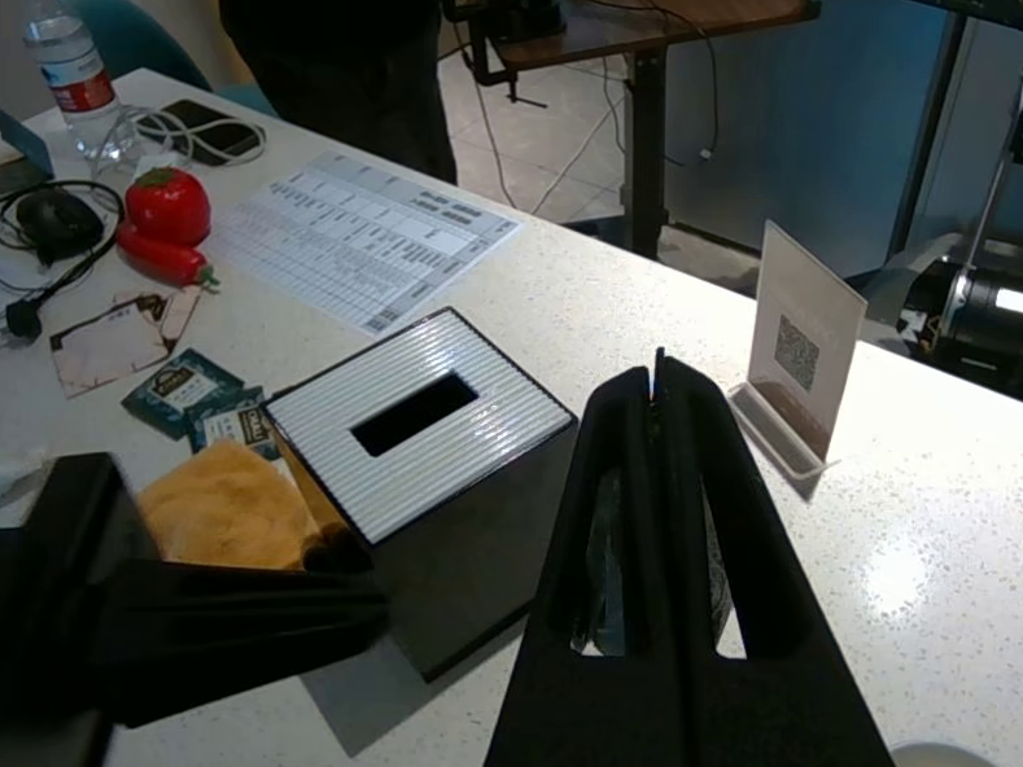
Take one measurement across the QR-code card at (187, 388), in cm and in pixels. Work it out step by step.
Physical size ≈ 7.4 cm
Edge pixels: (146, 421), (216, 366)
Size in the image = √((216 − 146)² + (421 − 366)²) = 89 px
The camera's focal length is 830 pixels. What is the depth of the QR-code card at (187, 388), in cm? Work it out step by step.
Distance from the camera = focal length × physical size / size in the image = 830 × 7.4 / 89 = 69.0 cm
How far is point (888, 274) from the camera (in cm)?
169.7
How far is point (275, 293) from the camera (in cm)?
81.7
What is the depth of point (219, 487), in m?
0.618
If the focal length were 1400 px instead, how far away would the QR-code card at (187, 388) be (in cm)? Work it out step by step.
Distance from the camera = focal length × physical size / size in the image = 1400 × 7.4 / 89 = 116.4 cm
